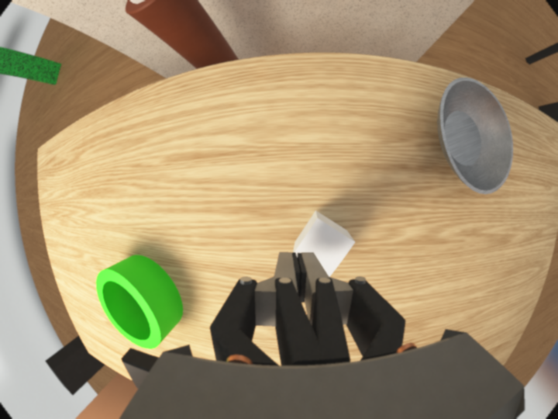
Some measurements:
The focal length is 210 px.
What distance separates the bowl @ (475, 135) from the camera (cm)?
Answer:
13.1
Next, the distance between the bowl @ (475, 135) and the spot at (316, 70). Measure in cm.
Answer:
16.6
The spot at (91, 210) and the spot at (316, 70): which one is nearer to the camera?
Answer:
spot at (316, 70)
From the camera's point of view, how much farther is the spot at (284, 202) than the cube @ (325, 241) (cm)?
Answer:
3.2
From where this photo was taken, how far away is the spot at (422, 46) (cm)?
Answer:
44.1
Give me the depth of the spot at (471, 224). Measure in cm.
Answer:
14.9
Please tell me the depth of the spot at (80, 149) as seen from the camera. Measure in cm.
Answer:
19.9
